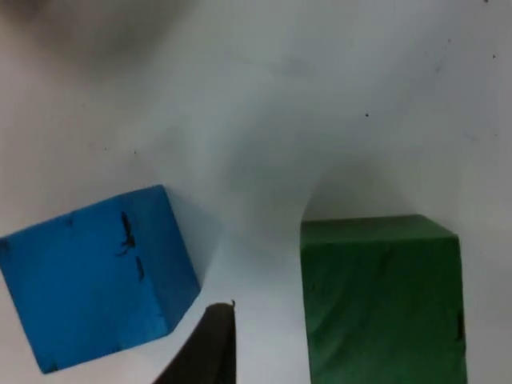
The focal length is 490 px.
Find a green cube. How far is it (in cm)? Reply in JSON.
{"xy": [380, 300], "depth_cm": 15.6}
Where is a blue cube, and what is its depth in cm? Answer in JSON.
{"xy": [97, 276], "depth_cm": 16.6}
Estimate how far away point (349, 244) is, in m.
0.156
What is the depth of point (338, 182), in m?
0.204
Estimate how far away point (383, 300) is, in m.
0.156
